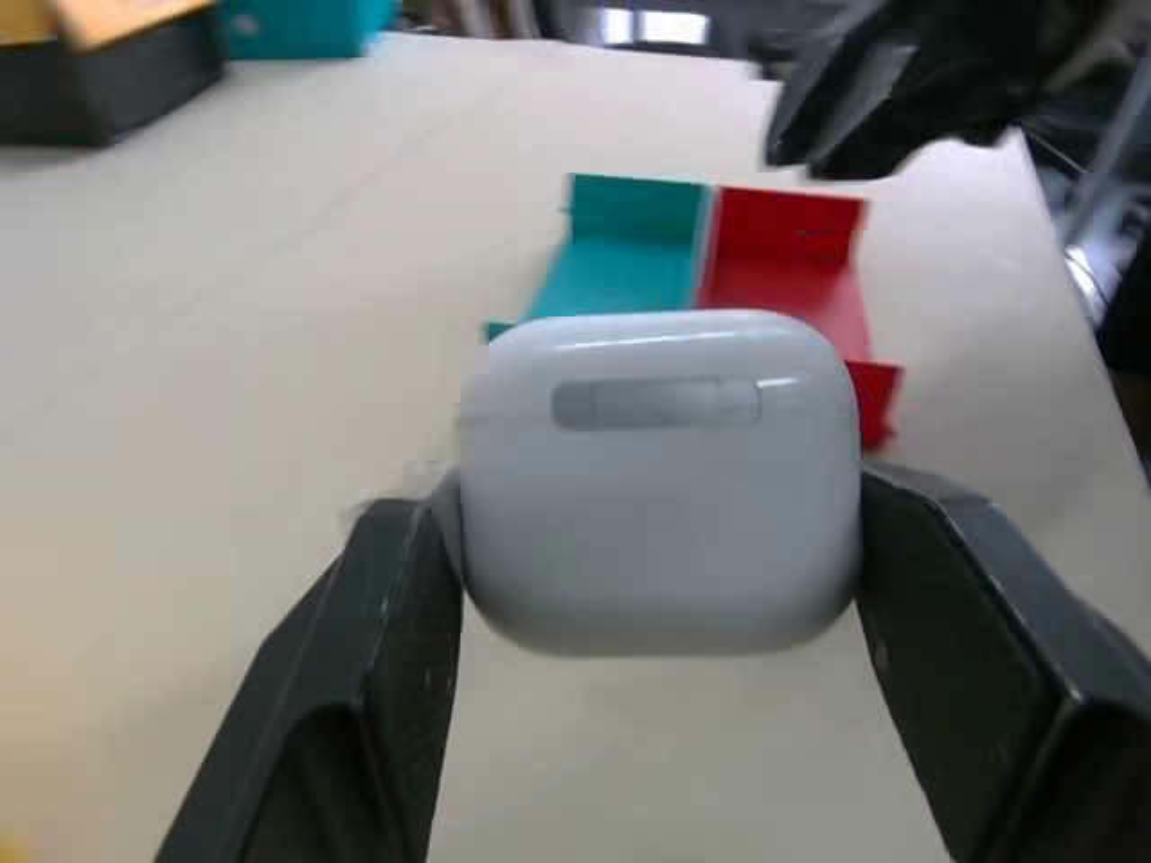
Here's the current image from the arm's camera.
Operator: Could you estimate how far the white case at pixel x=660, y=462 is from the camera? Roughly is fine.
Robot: roughly 0.09 m
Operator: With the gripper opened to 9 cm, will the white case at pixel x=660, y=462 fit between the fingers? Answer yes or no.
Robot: yes
